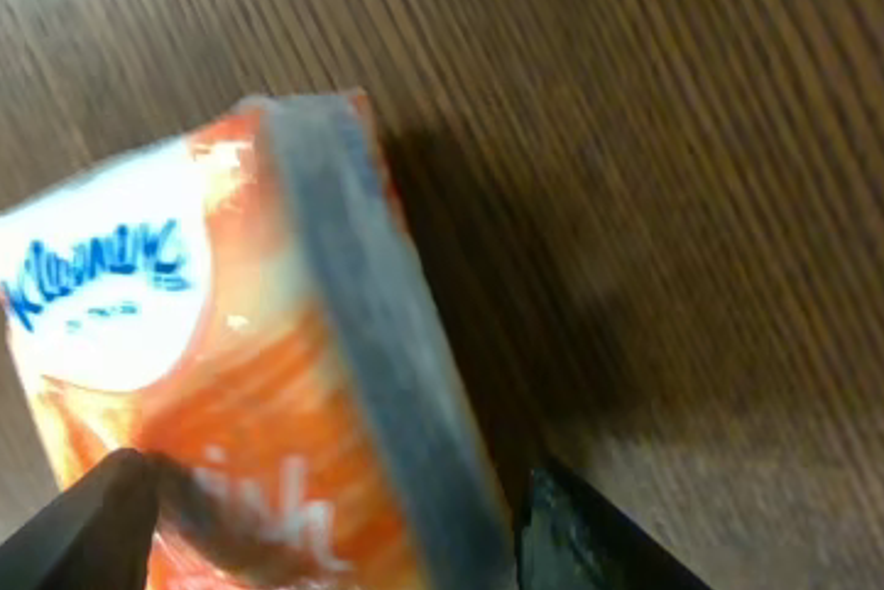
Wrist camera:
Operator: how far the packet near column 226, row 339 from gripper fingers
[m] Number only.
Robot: 0.030
